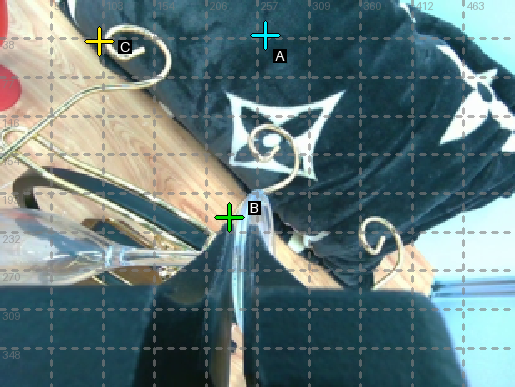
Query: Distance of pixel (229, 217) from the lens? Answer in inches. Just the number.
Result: 20.1
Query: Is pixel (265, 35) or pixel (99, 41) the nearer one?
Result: pixel (265, 35)
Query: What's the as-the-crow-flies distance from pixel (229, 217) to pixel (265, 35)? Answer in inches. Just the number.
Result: 11.1
